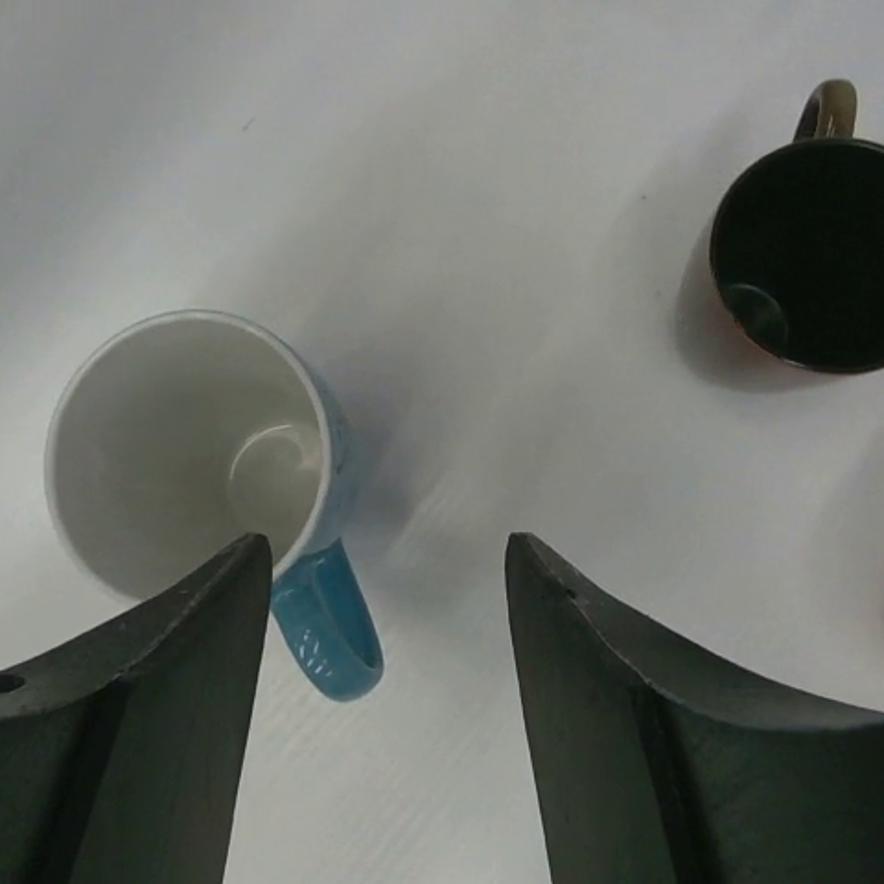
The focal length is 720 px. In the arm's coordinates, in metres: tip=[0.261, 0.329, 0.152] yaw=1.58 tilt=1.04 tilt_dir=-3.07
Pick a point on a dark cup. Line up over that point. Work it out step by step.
Dark cup: at (837, 247)
Spot straight below the gripper: (432, 557)
Gap right in the image: about 0.133 m
Gap up in the image: about 0.095 m
Image right, in the arm's axes = (cos(yaw), sin(yaw)) = (cos(1.58), sin(1.58)) = (-0.009, 1.000)
Image up, in the arm's axes = (-sin(yaw), cos(yaw)) = (-1.000, -0.009)
Move = gap right * image right + gap up * image up = 0.133 * (-0.009, 1.000) + 0.095 * (-1.000, -0.009) = (-0.096, 0.132) m
Target = tip + move = (0.261, 0.329) + (-0.096, 0.132) = (0.165, 0.461) m
Distance to move = sqrt((-0.096)^2 + 0.132^2) = 0.163 m
Lined up before moving (within 0.02 m)? 0.163 >= 0.02, so no
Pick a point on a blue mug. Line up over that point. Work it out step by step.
Blue mug: at (197, 437)
Spot straight below the gripper: (432, 557)
Gap right in the image: about -0.080 m
Gap up in the image: about 0.042 m
Image right, in the arm's axes = (cos(yaw), sin(yaw)) = (cos(1.58), sin(1.58)) = (-0.009, 1.000)
Image up, in the arm's axes = (-sin(yaw), cos(yaw)) = (-1.000, -0.009)
Move = gap right * image right + gap up * image up = -0.080 * (-0.009, 1.000) + 0.042 * (-1.000, -0.009) = (-0.041, -0.080) m
Target = tip + move = (0.261, 0.329) + (-0.041, -0.080) = (0.220, 0.249) m
Distance to move = sqrt((-0.041)^2 + (-0.080)^2) = 0.090 m
Lined up before moving (within 0.02 m)? 0.090 >= 0.02, so no
